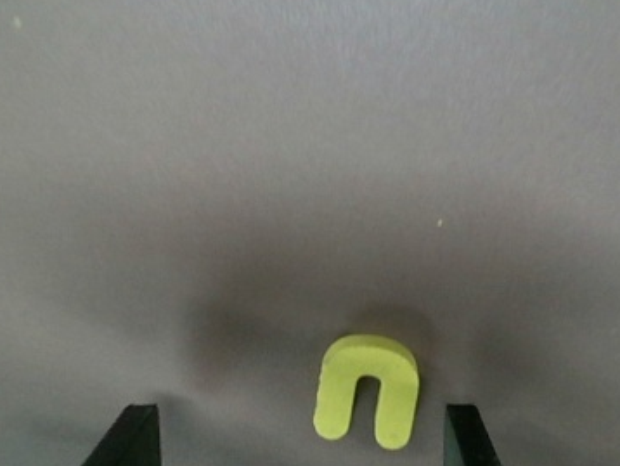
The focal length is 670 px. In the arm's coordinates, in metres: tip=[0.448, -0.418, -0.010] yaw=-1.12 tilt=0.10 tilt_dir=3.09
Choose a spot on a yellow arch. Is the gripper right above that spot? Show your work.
Yellow arch: at (355, 357)
Spot straight below the gripper: (301, 432)
Offset right in the image ~ 0.014 m
Offset up in the image ~ 0.022 m
Image right, in the arm's axes = (cos(yaw), sin(yaw)) = (cos(-1.12), sin(-1.12)) = (0.436, -0.900)
Image up, in the arm's axes = (-sin(yaw), cos(yaw)) = (0.900, 0.436)
Move = offset right * image right + offset up * image up = 0.014 * (0.436, -0.900) + 0.022 * (0.900, 0.436) = (0.026, -0.003) m
Goal = tip + move = (0.448, -0.418) + (0.026, -0.003) = (0.474, -0.421) m
Distance to move = sqrt(0.026**2 + (-0.003)**2) = 0.026 m
Lined up (within 0.02 m)? 0.026 >= 0.02, so no
